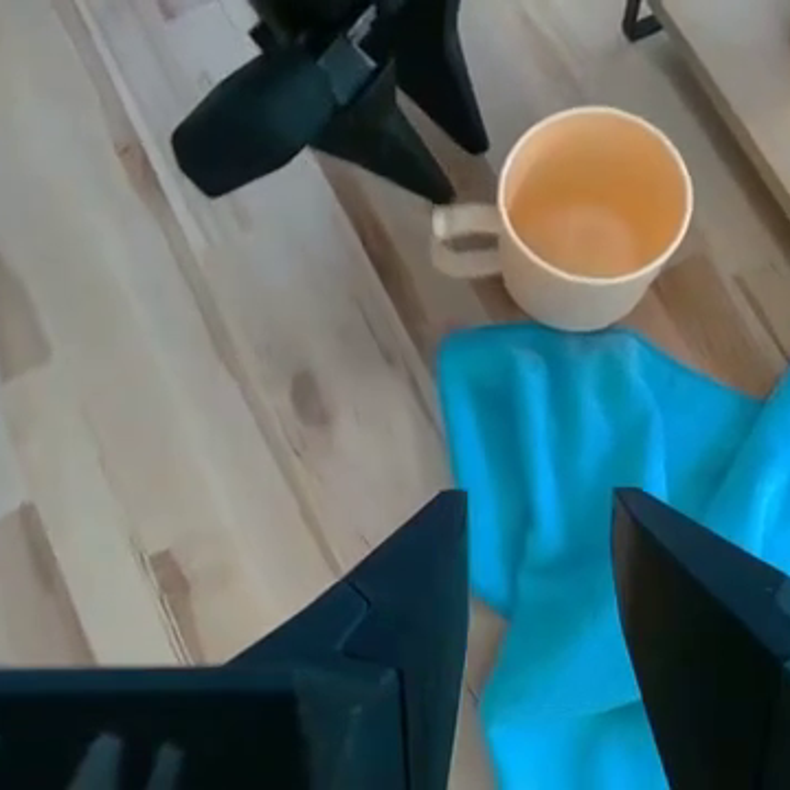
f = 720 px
Relative to the gripper, is the blue cloth @ [582, 418] positioned on the left or the right in this image?
Right.
Picture-wise, does getting the blue cloth @ [582, 418] to the cup @ [578, 238] require moving it down or up?
Up.
Which lateral side of the fingertips, as seen in the photo, is the cup @ [578, 238] on?
Right.
